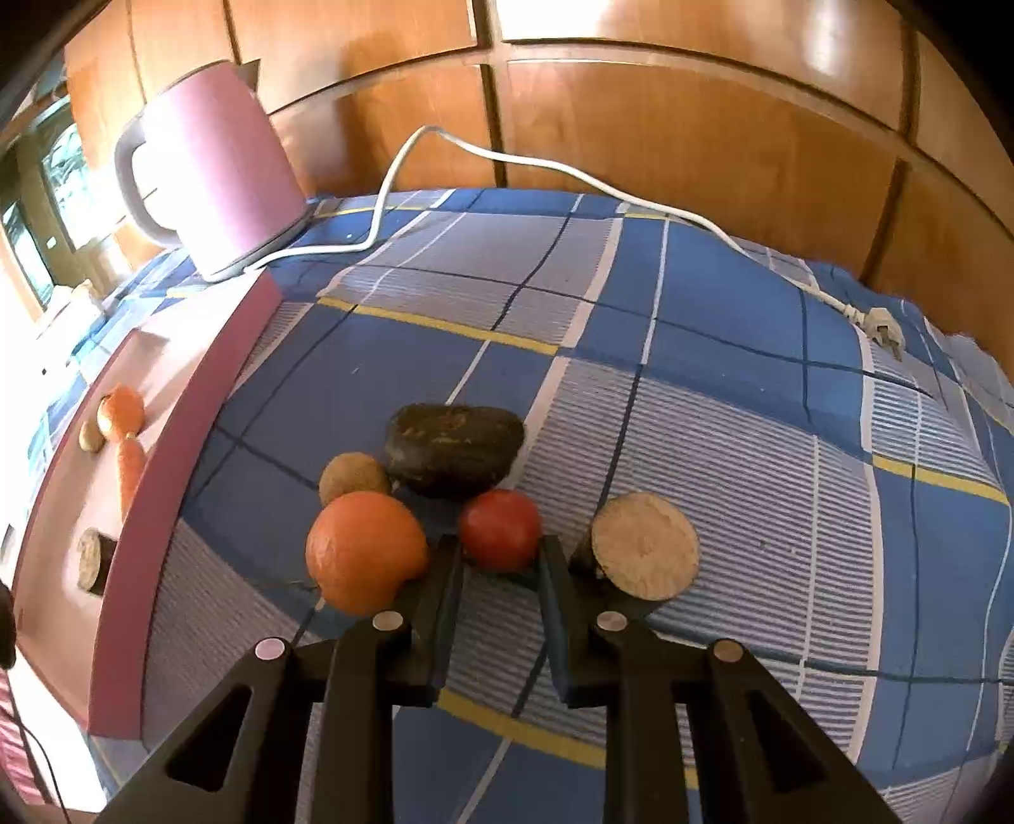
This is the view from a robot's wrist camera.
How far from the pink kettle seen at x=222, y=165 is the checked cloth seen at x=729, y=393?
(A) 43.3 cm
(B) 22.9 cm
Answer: (A)
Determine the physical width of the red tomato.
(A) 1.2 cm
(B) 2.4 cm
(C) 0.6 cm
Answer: (B)
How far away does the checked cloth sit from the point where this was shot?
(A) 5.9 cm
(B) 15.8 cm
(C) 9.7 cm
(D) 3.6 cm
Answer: (B)
